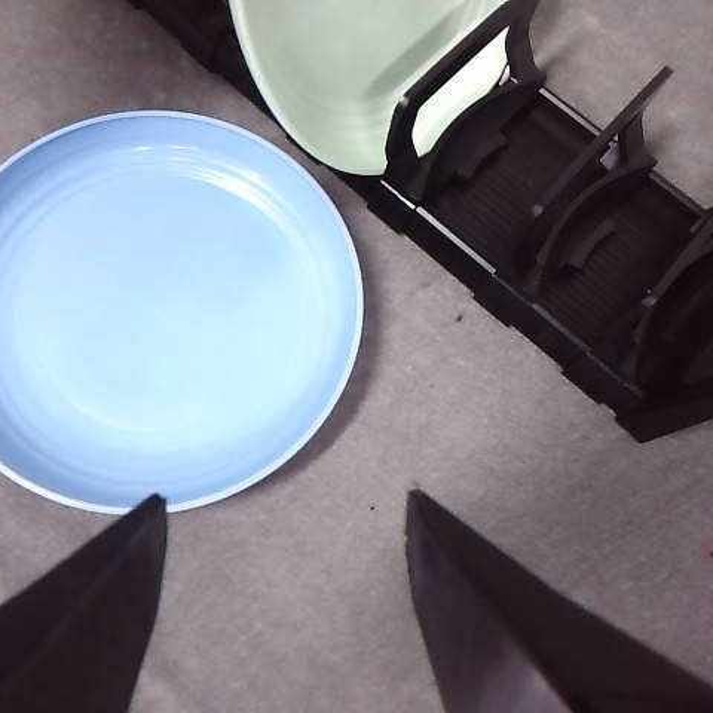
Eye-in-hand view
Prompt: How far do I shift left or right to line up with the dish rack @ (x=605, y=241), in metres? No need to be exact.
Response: right by 0.17 metres

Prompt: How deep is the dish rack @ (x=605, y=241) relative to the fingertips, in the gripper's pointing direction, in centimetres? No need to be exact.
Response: 24 centimetres

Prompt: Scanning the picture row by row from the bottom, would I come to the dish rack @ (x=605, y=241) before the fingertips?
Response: no

